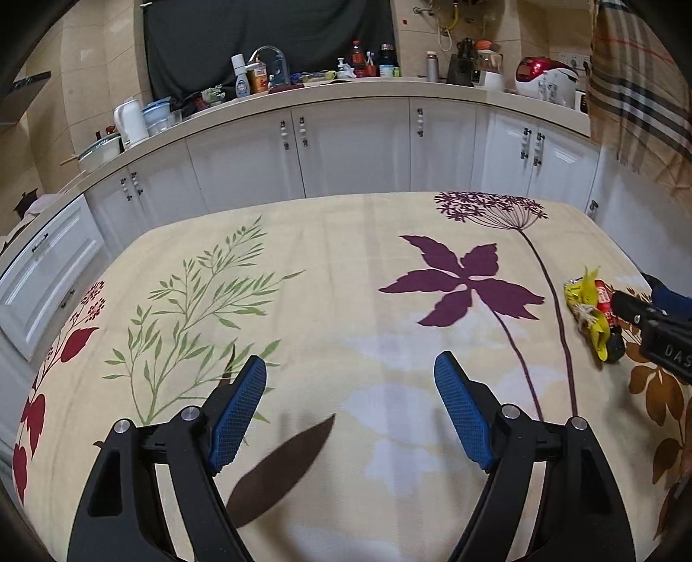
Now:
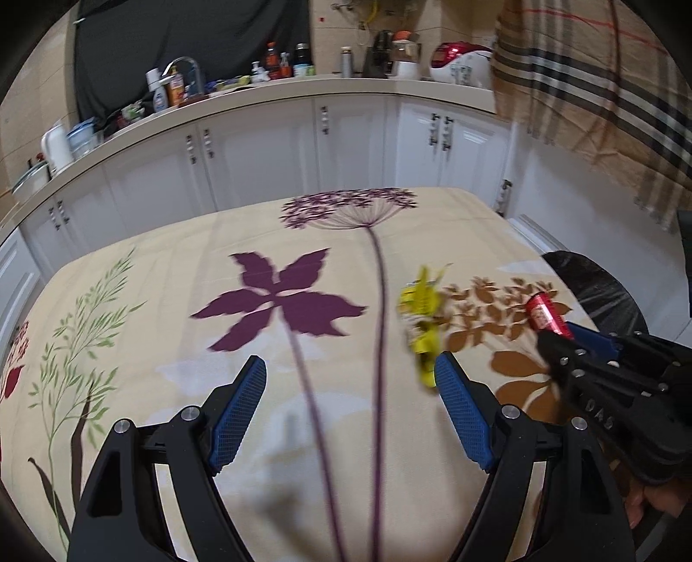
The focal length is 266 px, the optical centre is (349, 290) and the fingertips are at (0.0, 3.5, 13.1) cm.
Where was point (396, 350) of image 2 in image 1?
[570, 334]
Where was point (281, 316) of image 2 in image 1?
[479, 298]
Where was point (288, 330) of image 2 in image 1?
[490, 311]
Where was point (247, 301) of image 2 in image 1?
[440, 281]
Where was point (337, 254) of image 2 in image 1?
[503, 250]
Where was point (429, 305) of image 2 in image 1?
[590, 300]
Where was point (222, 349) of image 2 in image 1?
[432, 325]
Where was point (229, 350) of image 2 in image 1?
[441, 326]
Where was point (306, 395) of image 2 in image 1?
[523, 367]
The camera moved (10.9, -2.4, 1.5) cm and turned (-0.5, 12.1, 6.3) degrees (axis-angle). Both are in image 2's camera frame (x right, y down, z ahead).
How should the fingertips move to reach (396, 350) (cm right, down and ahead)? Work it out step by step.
Same point in image 1: (570, 334)
Lens distortion: too large to triangulate
Depth ≈ 16.6 cm
Right of the camera ≈ 3.0 cm
Down from the camera ≈ 3.9 cm
From the fingertips = (right, down, depth) - fingertips = (3.0, 3.9, 16.6) - (0.0, 3.5, 13.1) = (3.0, 0.4, 3.5) cm
Is that point where the fingertips would close? no
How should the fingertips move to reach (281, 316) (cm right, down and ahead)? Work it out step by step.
Same point in image 1: (479, 298)
Lens distortion: too large to triangulate
Depth ≈ 19.0 cm
Right of the camera = (x - centre x) · depth / focal length = (281 - 349) · 19.0 / 266 = -4.9 cm
Down from the camera = (y - centre y) · depth / focal length = (316 - 290) · 19.0 / 266 = 1.9 cm
From the fingertips = (right, down, depth) - fingertips = (-4.9, 1.9, 19.0) - (0.0, 3.5, 13.1) = (-4.9, -1.6, 5.9) cm
Is that point where the fingertips would close? no
